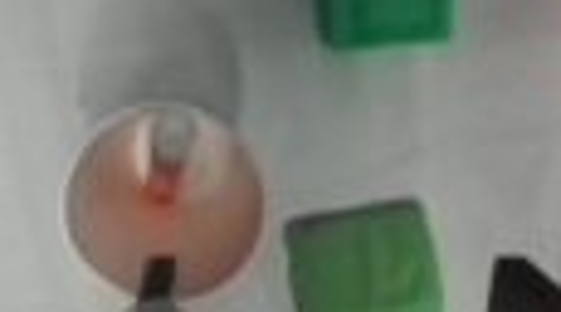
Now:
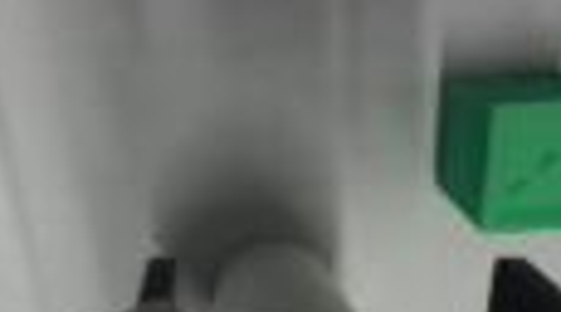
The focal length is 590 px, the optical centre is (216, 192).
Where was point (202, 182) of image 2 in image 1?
[115, 45]
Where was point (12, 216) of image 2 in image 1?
out of view
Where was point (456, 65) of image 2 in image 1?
out of view
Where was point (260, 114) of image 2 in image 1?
out of view
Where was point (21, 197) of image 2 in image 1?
out of view
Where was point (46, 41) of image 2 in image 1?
out of view
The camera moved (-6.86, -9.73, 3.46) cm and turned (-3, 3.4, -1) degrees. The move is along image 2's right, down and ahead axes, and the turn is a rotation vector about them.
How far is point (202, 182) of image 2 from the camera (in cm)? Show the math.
In image 1: (115, 45)
Lens distortion: small
With the camera's turn undone = (115, 45) rotated by (3, -3.4, 1) degrees = (80, 8)
Shift in y = 8 − 182 = -174 px
Pixels from centre = 8 − 192 = -184 px
Depth = (focal length × move down − pixels from centre × move ahead) ÷ shift = (590 × (-9.73) − (-184) × 3.46) ÷ (-174) = (-5740.7 − (-636.64)) ÷ (-174) = -5104.06 ÷ (-174) = 29.3 cm
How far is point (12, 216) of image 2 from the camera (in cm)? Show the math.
In image 1: out of view, so can't triangulate
Depth by eye ≈ 29.8 cm
